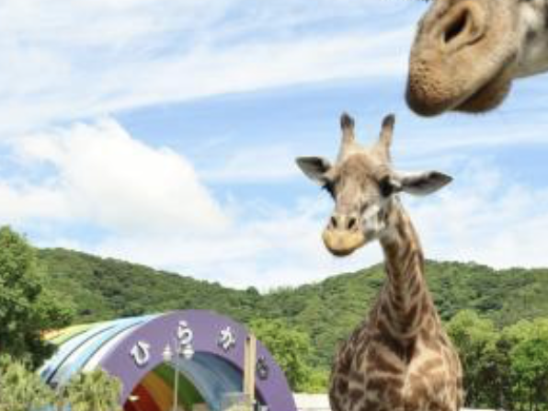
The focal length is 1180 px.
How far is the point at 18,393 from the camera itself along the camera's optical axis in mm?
42475

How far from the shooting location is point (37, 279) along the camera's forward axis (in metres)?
60.0

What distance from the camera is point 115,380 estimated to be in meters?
48.0

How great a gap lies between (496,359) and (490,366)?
2.69ft

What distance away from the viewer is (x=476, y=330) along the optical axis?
73.2 m

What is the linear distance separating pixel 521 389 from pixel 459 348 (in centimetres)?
488

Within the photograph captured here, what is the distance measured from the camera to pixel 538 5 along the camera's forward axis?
285cm

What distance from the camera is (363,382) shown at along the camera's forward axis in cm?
755

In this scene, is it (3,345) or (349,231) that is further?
(3,345)

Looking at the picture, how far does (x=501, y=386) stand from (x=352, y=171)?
221 ft

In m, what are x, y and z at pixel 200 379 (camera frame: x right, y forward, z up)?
(-3.31, 55.58, -8.05)

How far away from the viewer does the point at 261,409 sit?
164 feet

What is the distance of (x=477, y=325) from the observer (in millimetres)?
74745

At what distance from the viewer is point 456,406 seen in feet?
25.1

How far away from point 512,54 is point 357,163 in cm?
492

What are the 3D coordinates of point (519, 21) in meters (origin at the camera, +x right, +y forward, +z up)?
(0.59, 2.78, 0.44)

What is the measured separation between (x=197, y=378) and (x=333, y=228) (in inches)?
1931

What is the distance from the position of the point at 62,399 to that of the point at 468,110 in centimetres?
4529

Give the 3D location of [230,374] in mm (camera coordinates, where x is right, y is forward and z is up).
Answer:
(-1936, 54695, -7738)
